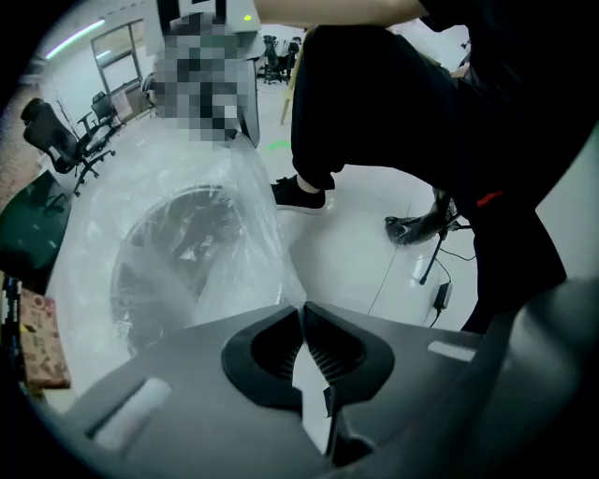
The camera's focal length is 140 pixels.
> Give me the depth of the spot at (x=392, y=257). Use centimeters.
Approximately 49 cm.
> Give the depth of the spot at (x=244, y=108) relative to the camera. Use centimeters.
Maybe 12 cm.
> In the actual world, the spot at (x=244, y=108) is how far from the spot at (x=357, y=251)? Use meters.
Around 0.50 m, point to point.
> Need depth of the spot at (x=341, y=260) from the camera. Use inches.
The depth is 18 in.
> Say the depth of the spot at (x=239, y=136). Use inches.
5 in or so.
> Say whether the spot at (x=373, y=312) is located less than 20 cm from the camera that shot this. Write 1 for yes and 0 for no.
0
